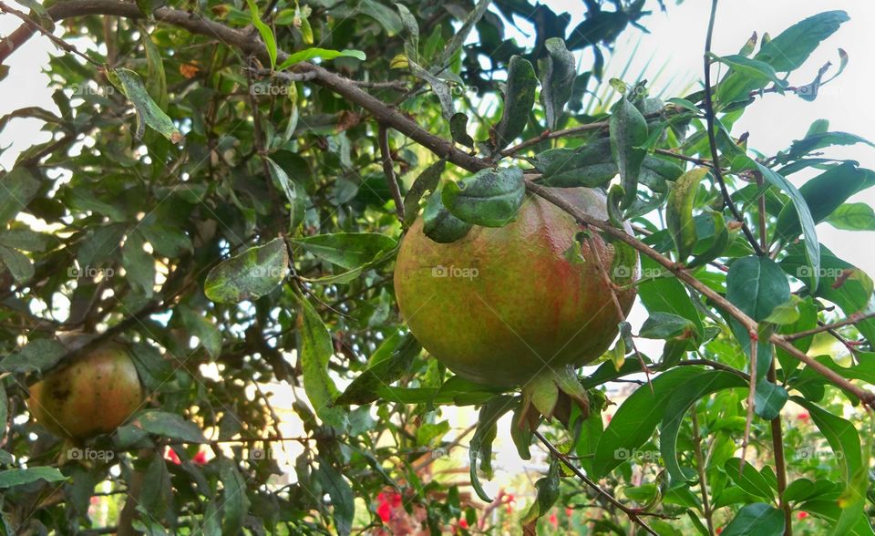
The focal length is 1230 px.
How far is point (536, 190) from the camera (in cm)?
46.1
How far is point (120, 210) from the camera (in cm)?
71.4
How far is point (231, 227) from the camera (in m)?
0.771
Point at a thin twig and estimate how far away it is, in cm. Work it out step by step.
Position in the image: (617, 304)
Opposite edges: (590, 237), (652, 392)
Size in pixels = √((652 - 590)² + (392 - 237)²) = 167 px
True size ≈ 5.9 cm
Depth = focal length × true size / size in pixels = 1230 × 5.9 / 167 = 43.5 cm
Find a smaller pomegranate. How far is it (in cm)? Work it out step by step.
Position in the image: (87, 394)
Opposite edges: (35, 417), (136, 372)
Size in pixels = √((136 - 35)² + (417 - 372)²) = 111 px
True size ≈ 6.7 cm
Depth = focal length × true size / size in pixels = 1230 × 6.7 / 111 = 74.2 cm
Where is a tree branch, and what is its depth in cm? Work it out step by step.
Position in the image: (389, 169)
Opposite edges: (379, 123), (402, 221)
Size in pixels = √((402 - 379)² + (221 - 123)²) = 101 px
True size ≈ 4.7 cm
Depth = focal length × true size / size in pixels = 1230 × 4.7 / 101 = 57.2 cm
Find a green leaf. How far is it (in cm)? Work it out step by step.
Position in the image: (316, 363)
Opposite edges: (303, 297), (329, 424)
Size in pixels = √((329 - 303)² + (424 - 297)²) = 130 px
True size ≈ 5.7 cm
Depth = focal length × true size / size in pixels = 1230 × 5.7 / 130 = 53.9 cm
